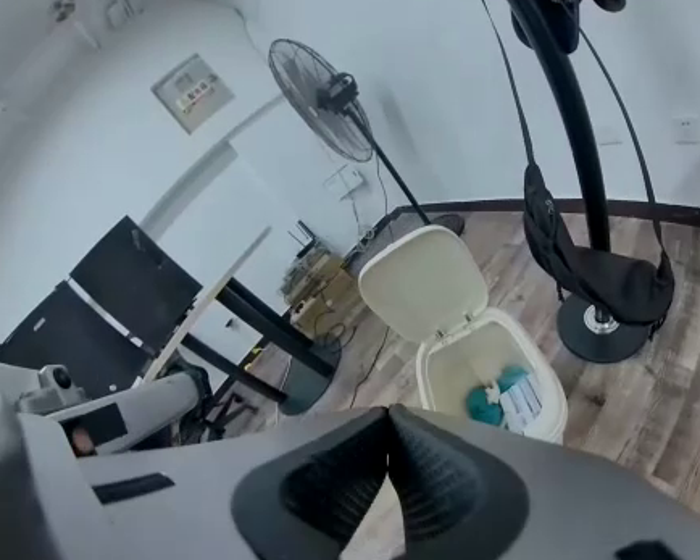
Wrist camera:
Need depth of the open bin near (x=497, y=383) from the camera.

583 millimeters

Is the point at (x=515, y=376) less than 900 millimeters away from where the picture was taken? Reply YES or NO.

YES

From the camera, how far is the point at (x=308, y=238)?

2211 millimeters

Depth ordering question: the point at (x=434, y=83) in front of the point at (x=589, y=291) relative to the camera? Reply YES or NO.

NO

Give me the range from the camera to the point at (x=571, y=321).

635 millimeters

